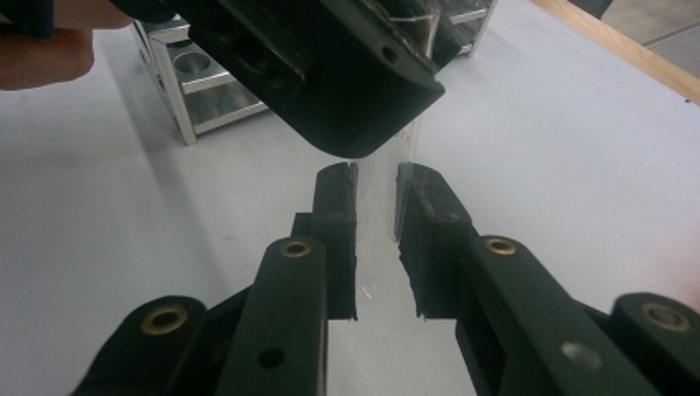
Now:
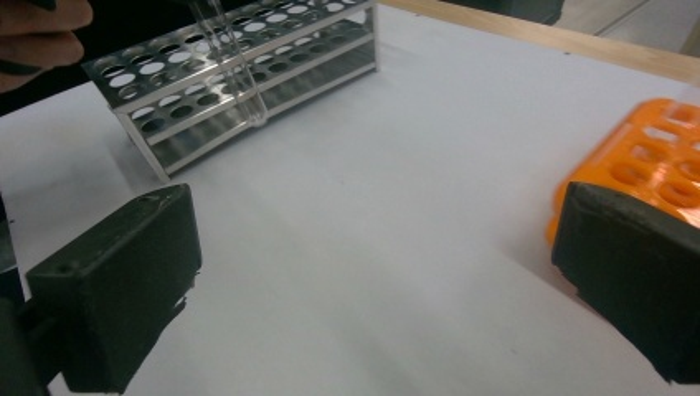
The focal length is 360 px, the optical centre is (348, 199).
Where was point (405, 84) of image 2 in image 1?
[502, 86]
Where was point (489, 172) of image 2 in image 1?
[605, 241]
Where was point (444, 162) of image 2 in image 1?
[552, 212]
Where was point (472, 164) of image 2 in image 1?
[585, 224]
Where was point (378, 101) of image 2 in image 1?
[471, 100]
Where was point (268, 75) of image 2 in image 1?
hidden
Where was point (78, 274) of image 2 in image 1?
on the gripper
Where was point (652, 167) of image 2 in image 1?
out of view
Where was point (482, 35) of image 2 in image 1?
[590, 44]
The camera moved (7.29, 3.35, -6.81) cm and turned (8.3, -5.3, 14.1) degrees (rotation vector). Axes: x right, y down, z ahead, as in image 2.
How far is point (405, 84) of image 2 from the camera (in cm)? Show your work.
Same point in image 1: (502, 86)
Lens distortion: small
With the camera's turn undone = (502, 86) rotated by (-8.3, 5.3, -14.1) degrees = (509, 100)
Shift in x = 509 - 405 = 104 px
Pixels from centre = 509 - 348 = 161 px
Depth = (focal length * move right - pixels from centre * move ahead) / shift = (360 * 7.29 - 161 * (-6.81)) / 104 = (2624.4 - (-1096.41)) / 104 = 3720.81 / 104 = 35.8 cm
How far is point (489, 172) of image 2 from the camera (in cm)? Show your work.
Same point in image 1: (605, 241)
Lens distortion: small
With the camera's turn undone = (605, 241) rotated by (-8.3, 5.3, -14.1) degrees = (673, 225)
Shift in x = 673 - 489 = 184 px
Pixels from centre = 673 - 348 = 325 px
Depth = (focal length * move right - pixels from centre * move ahead) / shift = (360 * 7.29 - 325 * (-6.81)) / 184 = (2624.4 - (-2213.25)) / 184 = 4837.65 / 184 = 26.3 cm
